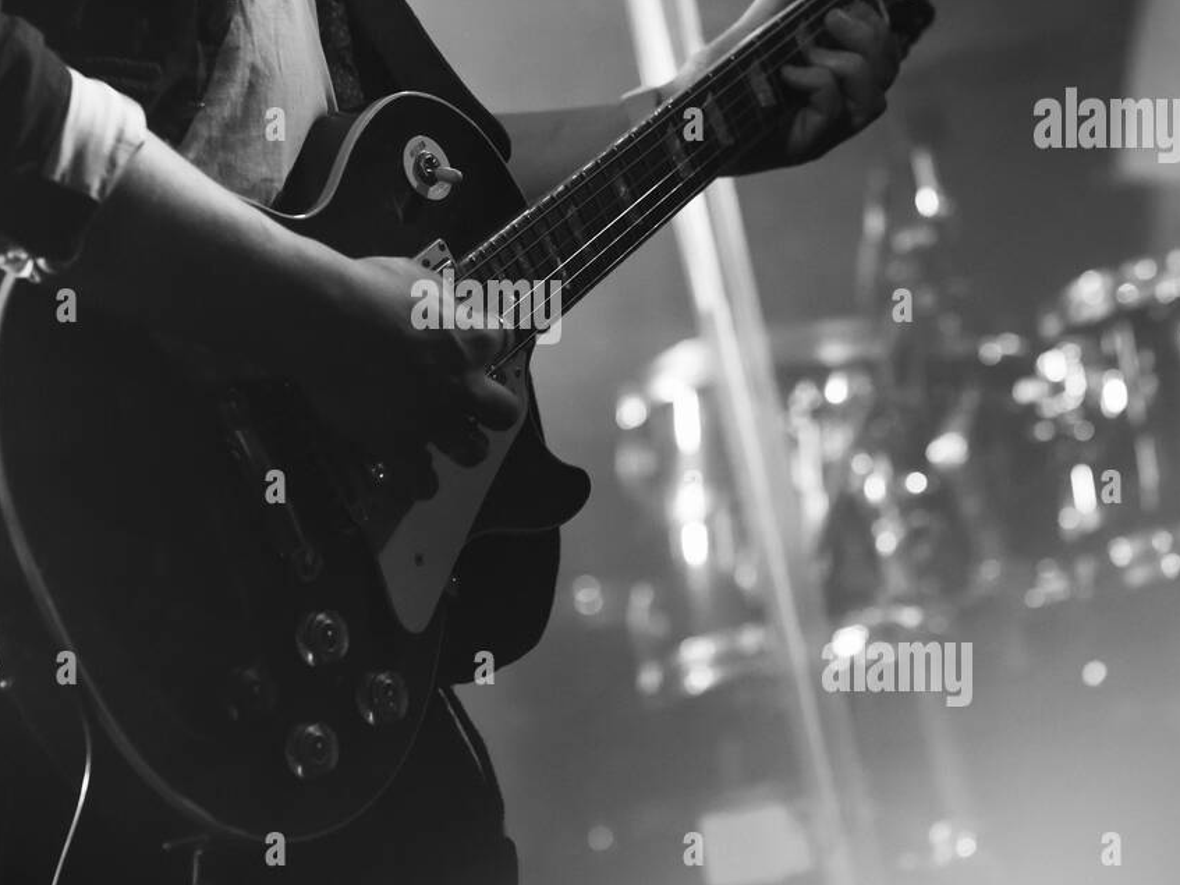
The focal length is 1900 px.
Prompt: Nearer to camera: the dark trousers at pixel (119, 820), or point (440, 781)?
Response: dark trousers at pixel (119, 820)

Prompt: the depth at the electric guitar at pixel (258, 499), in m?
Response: 1.26

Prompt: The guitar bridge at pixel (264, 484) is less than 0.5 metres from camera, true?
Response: No

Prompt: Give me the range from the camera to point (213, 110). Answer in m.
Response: 1.37

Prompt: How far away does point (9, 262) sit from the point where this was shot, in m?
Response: 1.18

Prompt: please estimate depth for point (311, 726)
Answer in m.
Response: 1.25

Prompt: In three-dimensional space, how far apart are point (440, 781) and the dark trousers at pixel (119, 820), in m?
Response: 0.31

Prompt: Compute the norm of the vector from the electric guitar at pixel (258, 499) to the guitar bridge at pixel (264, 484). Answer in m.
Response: 0.01

